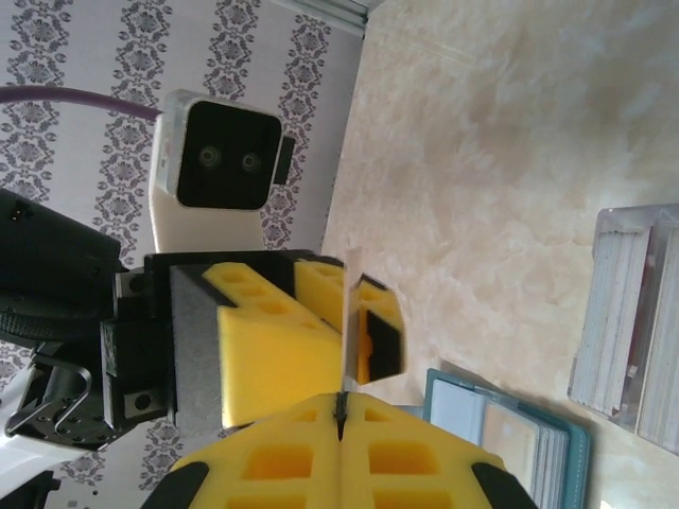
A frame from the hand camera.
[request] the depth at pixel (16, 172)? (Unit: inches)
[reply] 24.8 in, roughly.
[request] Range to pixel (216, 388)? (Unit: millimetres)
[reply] The depth is 121 mm.
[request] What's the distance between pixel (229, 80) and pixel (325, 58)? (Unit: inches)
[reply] The distance is about 7.2 in.
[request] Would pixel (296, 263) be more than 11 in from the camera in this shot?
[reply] no
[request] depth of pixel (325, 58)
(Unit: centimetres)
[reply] 77.1 cm or so.
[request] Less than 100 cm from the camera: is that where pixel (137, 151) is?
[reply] yes
